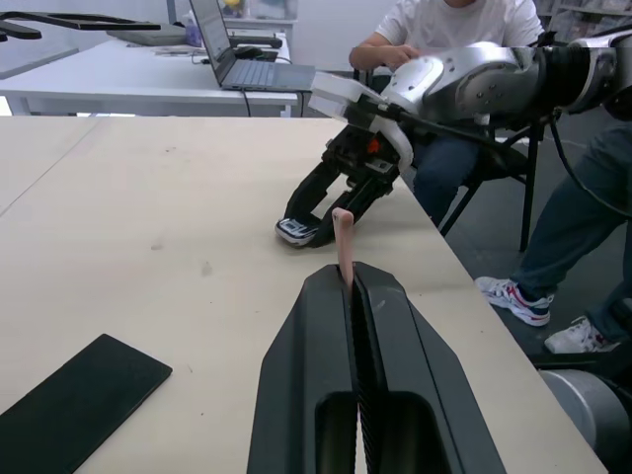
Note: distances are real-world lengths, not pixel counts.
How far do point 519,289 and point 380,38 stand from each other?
934 mm

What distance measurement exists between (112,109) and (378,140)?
80.7 centimetres

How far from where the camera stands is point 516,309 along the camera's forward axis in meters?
1.346

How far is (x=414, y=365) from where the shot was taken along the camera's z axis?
6.5cm

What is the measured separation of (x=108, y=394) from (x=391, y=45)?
3.467 ft

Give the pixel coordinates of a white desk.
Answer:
(118,89)

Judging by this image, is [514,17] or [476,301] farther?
[514,17]

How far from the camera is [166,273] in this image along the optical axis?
293 mm

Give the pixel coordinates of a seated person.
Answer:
[444, 39]

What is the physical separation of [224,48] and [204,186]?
0.826 metres

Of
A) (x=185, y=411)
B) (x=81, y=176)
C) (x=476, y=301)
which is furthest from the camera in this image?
(x=81, y=176)

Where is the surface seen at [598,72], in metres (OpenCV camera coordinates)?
(0.220, -0.129, 0.299)

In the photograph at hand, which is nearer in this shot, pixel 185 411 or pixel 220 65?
pixel 185 411

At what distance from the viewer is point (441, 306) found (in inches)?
11.04

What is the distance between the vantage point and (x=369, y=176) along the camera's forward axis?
1.047 ft

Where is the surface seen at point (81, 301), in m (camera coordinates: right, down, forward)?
(-0.161, 0.044, 0.264)

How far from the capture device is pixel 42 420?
191 millimetres

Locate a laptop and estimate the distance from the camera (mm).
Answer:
(236, 63), 1171 mm

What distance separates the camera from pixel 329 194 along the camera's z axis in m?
0.412

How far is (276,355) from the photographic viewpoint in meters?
0.067
